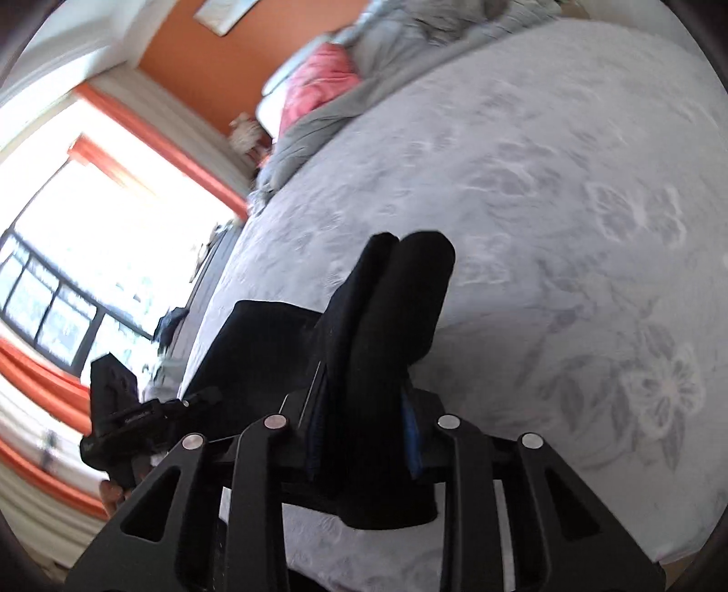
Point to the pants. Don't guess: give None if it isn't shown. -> (391,319)
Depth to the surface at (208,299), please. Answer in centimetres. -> Maybe 169.3 cm.
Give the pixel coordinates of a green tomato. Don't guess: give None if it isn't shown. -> None
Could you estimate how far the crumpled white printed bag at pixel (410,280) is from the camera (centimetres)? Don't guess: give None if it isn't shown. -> None
